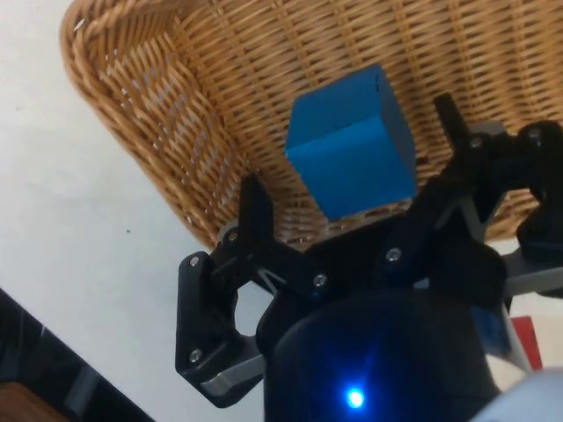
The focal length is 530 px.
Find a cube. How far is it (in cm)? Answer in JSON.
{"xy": [354, 143], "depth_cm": 24.6}
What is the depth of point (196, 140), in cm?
30.0
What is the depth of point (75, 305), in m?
0.482
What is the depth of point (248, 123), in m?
0.308
